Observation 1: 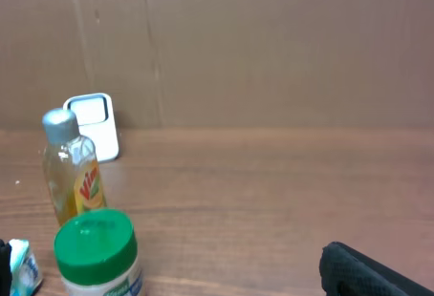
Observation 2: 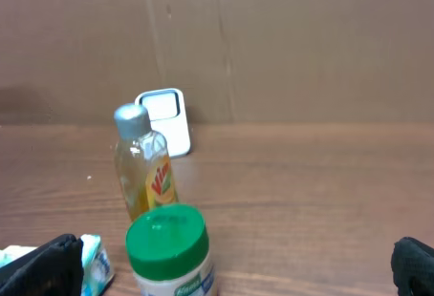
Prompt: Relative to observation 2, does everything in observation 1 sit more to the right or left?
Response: left

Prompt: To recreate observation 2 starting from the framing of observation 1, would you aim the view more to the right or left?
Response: left

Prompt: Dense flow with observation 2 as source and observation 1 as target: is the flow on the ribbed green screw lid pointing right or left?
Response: left

